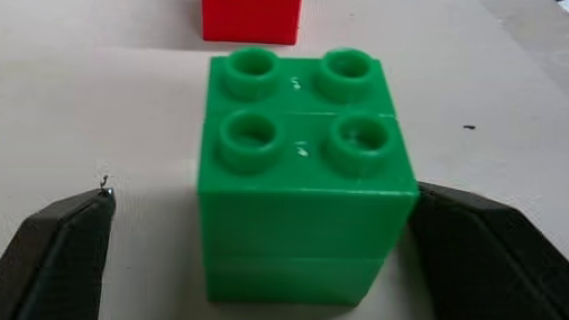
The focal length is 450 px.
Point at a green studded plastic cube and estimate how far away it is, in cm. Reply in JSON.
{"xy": [310, 191], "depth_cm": 6.5}
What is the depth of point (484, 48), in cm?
14.7
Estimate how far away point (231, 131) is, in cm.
7.0
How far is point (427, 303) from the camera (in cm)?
8.9
